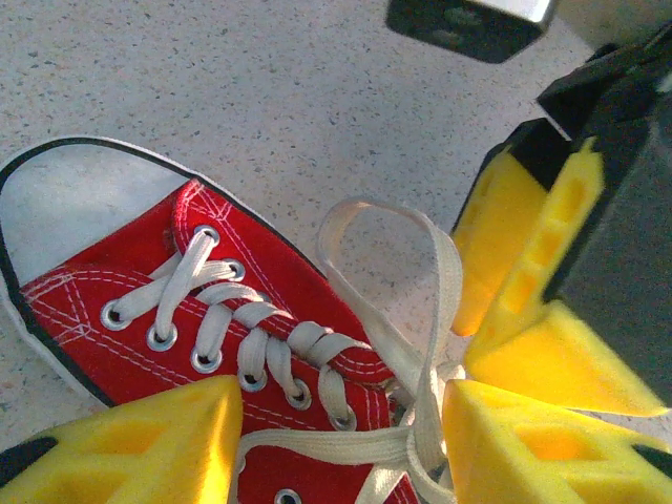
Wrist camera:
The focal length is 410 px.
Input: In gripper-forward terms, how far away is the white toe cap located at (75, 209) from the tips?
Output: 5.9 centimeters more.
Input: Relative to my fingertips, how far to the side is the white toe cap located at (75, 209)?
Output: For the white toe cap located at (75, 209): 9.0 centimeters left.
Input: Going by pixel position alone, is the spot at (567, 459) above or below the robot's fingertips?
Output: The spot at (567, 459) appears below the robot's fingertips in the image.
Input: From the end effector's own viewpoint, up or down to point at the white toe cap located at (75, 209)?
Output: I'd say up.
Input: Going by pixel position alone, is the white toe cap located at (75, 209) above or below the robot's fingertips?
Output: In the photo, the white toe cap located at (75, 209) is above the robot's fingertips.
